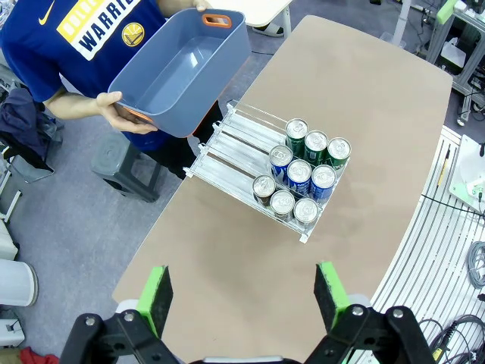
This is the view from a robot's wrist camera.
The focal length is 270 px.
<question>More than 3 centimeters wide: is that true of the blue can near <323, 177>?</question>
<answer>yes</answer>
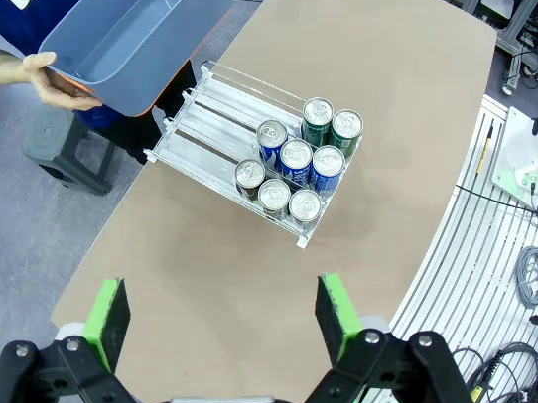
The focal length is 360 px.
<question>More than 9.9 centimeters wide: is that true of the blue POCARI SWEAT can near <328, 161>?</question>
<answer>no</answer>
